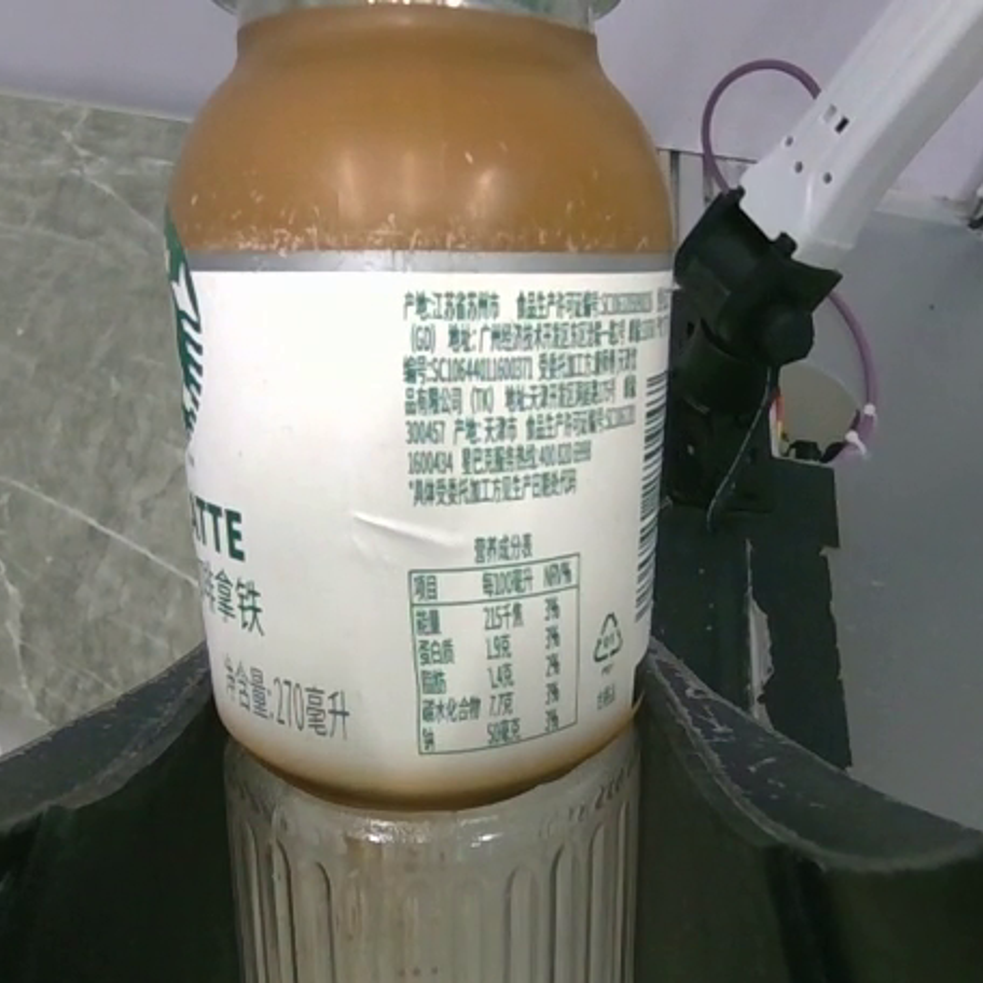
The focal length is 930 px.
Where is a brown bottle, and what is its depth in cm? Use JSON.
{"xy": [425, 238], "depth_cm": 7.3}
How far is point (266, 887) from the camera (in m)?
0.101
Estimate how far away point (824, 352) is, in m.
0.698
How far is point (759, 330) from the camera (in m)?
0.543
